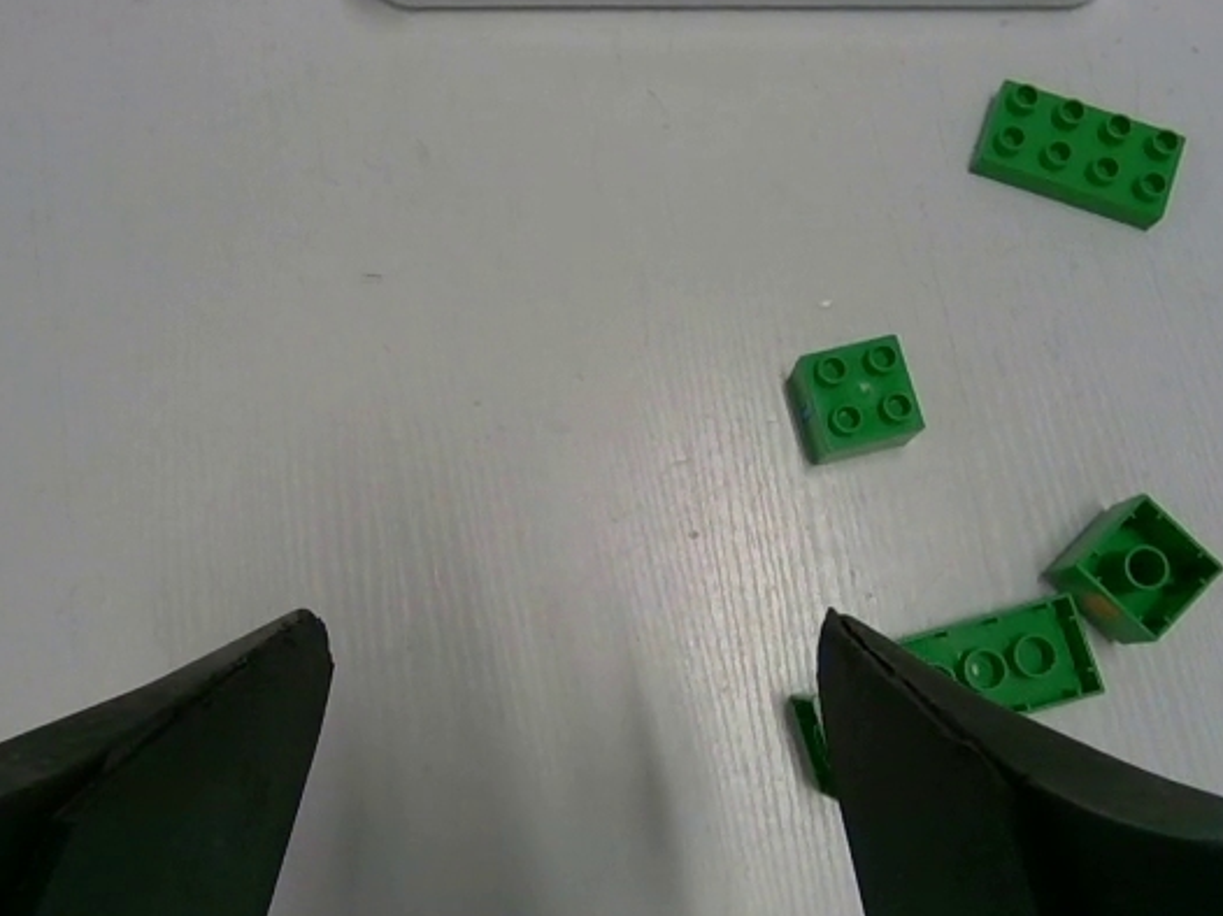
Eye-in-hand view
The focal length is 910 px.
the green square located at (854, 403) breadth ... 0.04 m.
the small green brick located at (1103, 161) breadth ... 0.03 m.
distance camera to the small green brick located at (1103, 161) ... 0.30 m.
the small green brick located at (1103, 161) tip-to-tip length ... 0.06 m.
